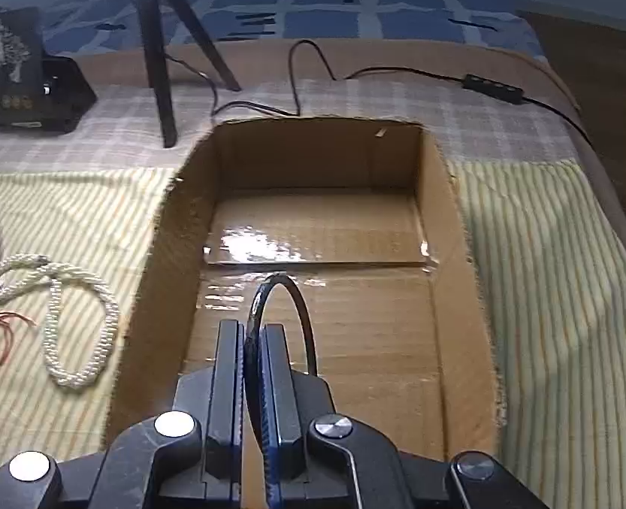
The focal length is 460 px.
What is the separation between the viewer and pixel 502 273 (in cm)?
30.8

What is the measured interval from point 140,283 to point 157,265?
0.022 metres

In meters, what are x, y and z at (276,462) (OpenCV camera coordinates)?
(-0.005, 0.037, 0.077)

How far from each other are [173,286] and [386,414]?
147 millimetres

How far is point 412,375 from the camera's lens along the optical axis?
0.265 meters

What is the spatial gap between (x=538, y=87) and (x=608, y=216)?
200mm

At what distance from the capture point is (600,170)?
1.317 feet

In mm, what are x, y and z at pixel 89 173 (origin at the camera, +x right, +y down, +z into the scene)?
(-204, -73, 385)

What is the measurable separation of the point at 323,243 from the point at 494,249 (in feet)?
0.412

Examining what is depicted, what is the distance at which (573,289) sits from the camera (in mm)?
296

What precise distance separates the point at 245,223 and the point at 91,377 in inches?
6.16

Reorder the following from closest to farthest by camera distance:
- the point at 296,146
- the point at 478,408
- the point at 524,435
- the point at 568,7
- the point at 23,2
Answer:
the point at 478,408 → the point at 524,435 → the point at 296,146 → the point at 23,2 → the point at 568,7

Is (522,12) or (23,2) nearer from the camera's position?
(23,2)

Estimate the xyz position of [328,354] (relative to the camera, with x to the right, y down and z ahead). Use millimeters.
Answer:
(10, 60, 276)

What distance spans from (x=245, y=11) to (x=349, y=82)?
32.0 cm

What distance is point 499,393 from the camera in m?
0.192

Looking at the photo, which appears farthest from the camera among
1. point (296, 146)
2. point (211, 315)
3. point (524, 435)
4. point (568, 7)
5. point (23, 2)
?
point (568, 7)

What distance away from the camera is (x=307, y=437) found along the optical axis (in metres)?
0.082

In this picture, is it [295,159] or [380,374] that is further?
[295,159]

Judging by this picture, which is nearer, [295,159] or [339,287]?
[339,287]

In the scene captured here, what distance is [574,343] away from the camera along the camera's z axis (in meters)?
0.267

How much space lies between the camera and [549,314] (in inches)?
11.22

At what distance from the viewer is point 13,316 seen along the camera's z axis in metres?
0.295
